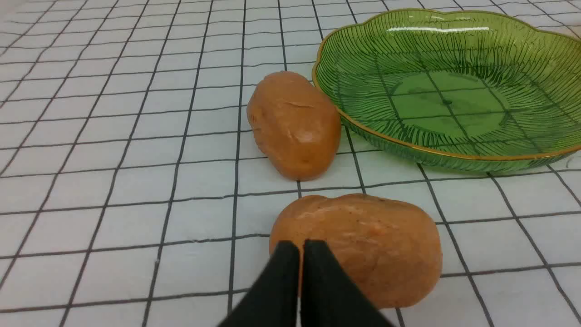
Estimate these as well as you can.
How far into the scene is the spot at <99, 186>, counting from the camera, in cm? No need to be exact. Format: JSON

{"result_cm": 32}

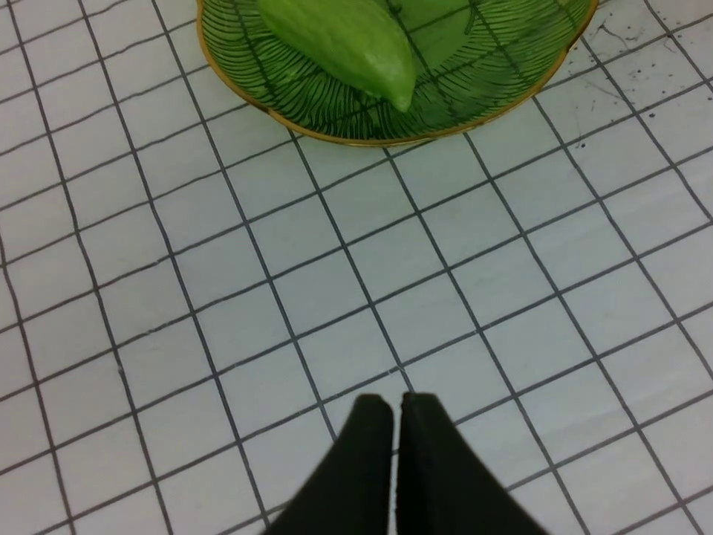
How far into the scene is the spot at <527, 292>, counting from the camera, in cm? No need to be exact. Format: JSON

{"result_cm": 37}

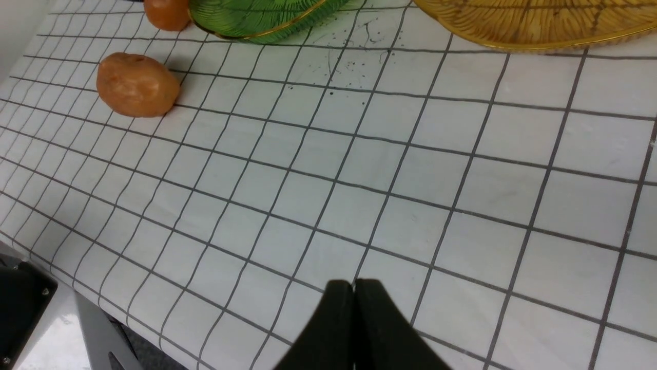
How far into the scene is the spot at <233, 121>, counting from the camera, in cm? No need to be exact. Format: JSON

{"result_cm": 44}

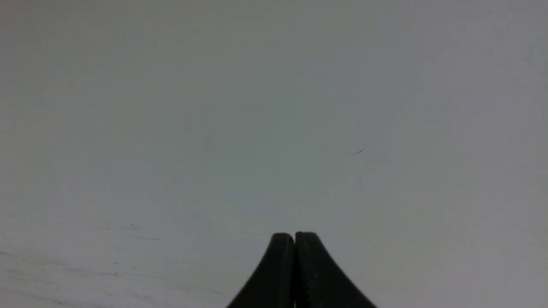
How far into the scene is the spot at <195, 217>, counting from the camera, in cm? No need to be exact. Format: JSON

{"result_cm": 35}

